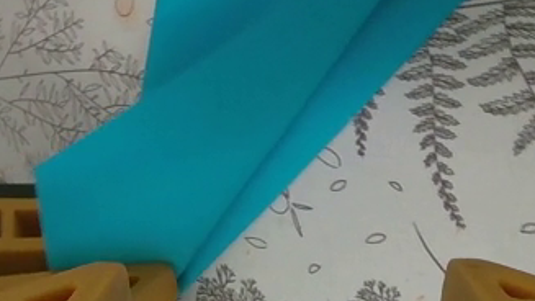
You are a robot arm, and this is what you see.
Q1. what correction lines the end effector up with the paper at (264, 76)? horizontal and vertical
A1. 0.5 cm left and 0.4 cm up, roughly.

